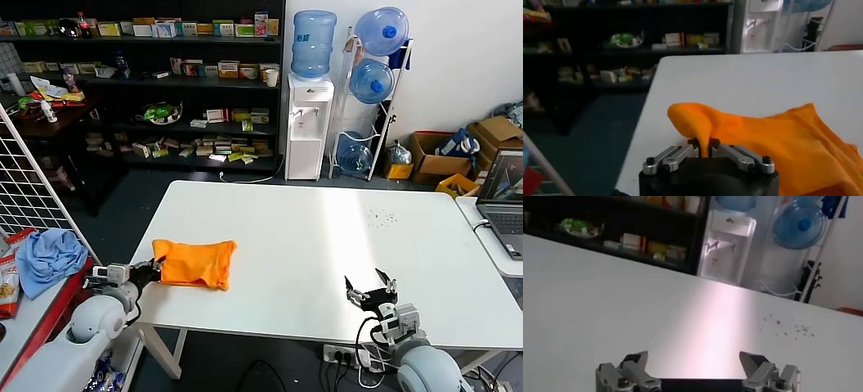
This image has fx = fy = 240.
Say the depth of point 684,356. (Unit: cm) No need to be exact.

Depth: 37 cm.

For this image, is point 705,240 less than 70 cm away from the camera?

No.

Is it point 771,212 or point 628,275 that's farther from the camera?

That's point 771,212.

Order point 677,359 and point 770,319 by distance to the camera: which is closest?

Point 677,359 is in front.

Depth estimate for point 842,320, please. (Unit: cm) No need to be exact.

About 59 cm from the camera.

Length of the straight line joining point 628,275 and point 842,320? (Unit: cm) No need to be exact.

That's roughly 54 cm.

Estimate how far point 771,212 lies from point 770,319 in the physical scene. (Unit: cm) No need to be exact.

Just about 124 cm.

